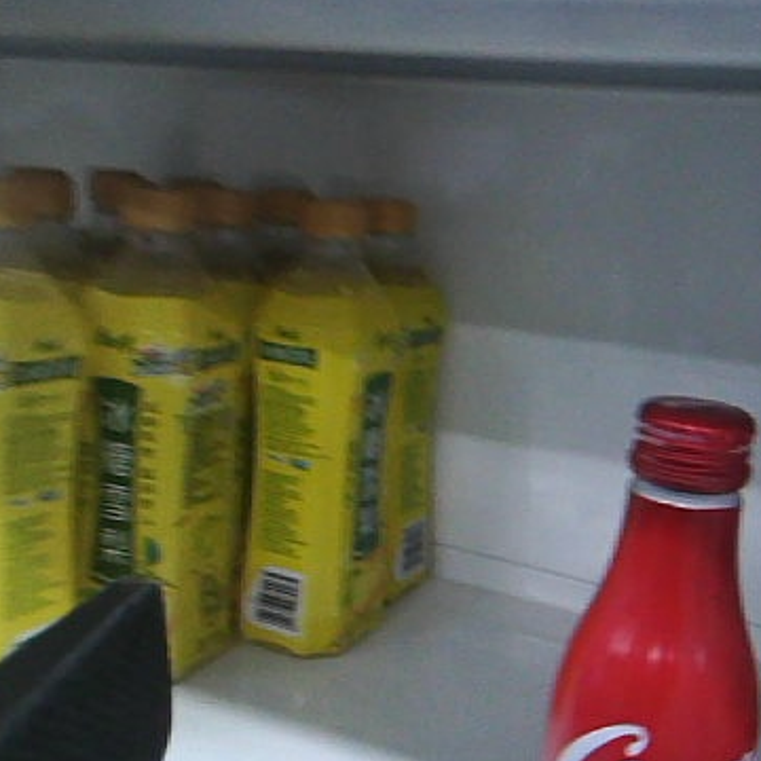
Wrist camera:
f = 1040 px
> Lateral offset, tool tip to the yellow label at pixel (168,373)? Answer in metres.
Left: 0.143 metres.
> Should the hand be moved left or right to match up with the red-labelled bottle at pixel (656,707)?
Right.
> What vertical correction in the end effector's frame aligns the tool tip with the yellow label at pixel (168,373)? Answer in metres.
Down: 0.074 metres.
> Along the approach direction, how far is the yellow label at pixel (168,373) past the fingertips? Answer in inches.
12.1 inches.
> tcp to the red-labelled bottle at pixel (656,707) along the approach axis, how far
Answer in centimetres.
9.8 centimetres.
